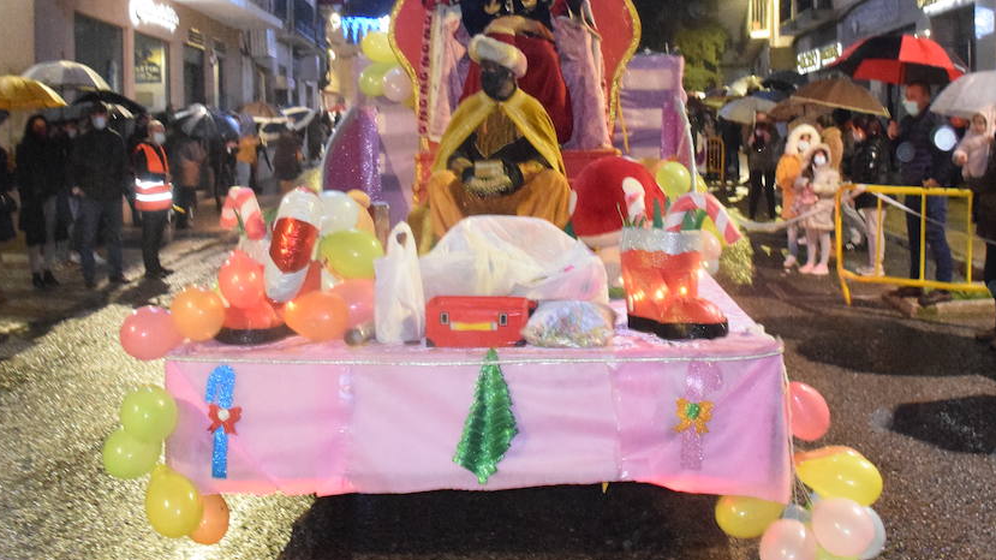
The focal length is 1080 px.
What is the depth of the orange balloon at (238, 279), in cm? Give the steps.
Endpoints: (238, 248), (238, 309)
Actual span: about 22.5 cm
Apparent span = 309 - 248 = 61 px
Distance from the camera = focal length * actual span / apparent span = 1080 * 22.5 / 61 = 398.4 cm
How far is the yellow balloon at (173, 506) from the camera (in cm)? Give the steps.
Endpoints: (167, 465), (167, 538)
Actual span: about 25.4 cm
Apparent span = 538 - 465 = 73 px
Distance from the camera = focal length * actual span / apparent span = 1080 * 25.4 / 73 = 375.8 cm
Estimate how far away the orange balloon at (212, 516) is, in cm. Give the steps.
Endpoints: (221, 495), (205, 545)
Actual span: about 19.1 cm
Apparent span = sqrt((221 - 205)^2 + (545 - 495)^2) = 52 px
Distance from the camera = focal length * actual span / apparent span = 1080 * 19.1 / 52 = 396.7 cm
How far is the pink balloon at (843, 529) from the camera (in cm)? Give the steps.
Endpoints: (810, 529), (877, 529)
Actual span: about 23.3 cm
Apparent span = 877 - 810 = 67 px
Distance from the camera = focal length * actual span / apparent span = 1080 * 23.3 / 67 = 375.6 cm
